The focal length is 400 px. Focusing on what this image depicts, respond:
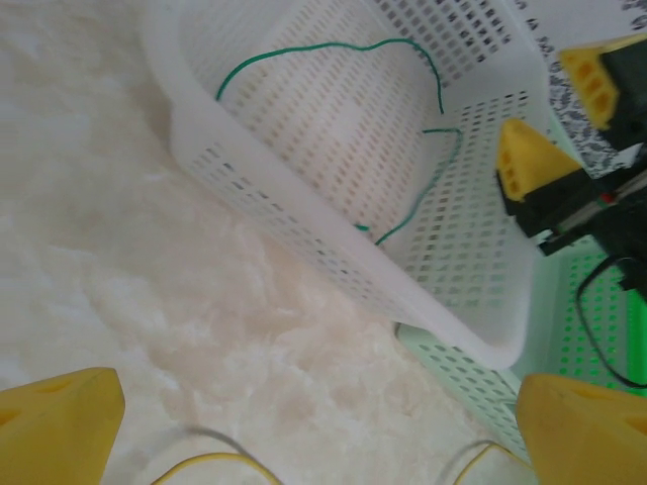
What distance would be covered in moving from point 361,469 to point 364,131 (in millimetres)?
270

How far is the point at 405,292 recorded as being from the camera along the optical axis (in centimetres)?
18.8

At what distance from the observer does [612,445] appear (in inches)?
2.61

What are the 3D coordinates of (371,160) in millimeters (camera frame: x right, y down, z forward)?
(48, -75, 350)

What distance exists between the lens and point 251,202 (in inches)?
8.90

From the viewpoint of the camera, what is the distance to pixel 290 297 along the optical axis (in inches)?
10.80

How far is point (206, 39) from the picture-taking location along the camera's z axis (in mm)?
266

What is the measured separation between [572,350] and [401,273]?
393mm

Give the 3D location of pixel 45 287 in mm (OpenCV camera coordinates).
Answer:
(-130, 20, 189)

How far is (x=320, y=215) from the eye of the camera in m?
0.17

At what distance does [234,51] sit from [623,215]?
0.873ft

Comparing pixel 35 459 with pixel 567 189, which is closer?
pixel 35 459

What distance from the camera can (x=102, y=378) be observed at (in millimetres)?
87

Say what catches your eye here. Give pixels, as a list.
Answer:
- yellow strand (212, 456)

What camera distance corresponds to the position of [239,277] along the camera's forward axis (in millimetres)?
253

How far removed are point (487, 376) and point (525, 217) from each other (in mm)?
117

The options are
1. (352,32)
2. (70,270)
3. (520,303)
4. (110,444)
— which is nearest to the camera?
(110,444)

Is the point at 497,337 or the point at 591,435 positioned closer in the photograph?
the point at 591,435
